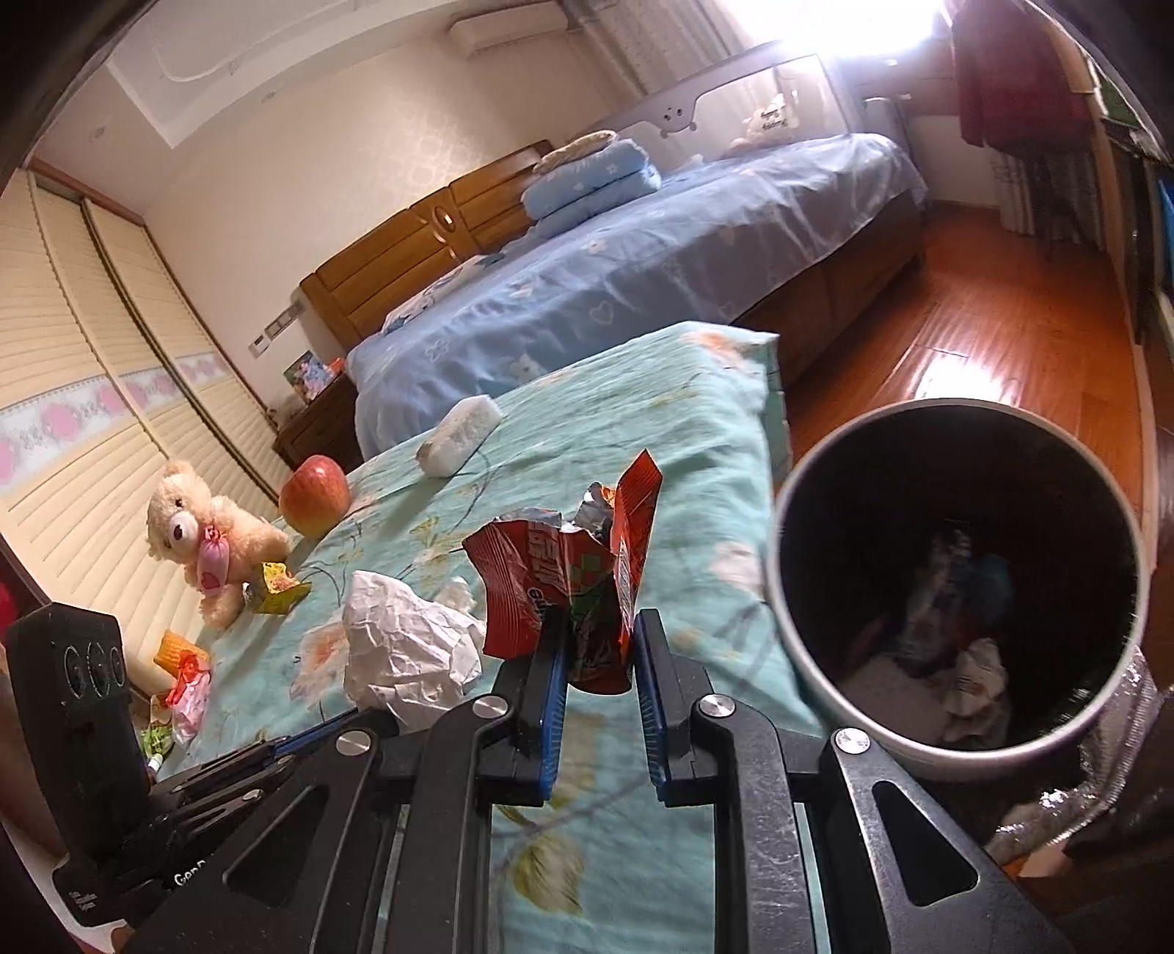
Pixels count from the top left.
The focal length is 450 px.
> If the camera may only move in a straight line, which of the red snack packet @ (532, 561) or the white foam block @ (475, 419) is the longer trip to bump?
A) the red snack packet
B) the white foam block
B
> If this image were projected onto a see-through screen, is the trash bin @ (862, 508) on the left or right for viewers on the projector's side?
A) left
B) right
B
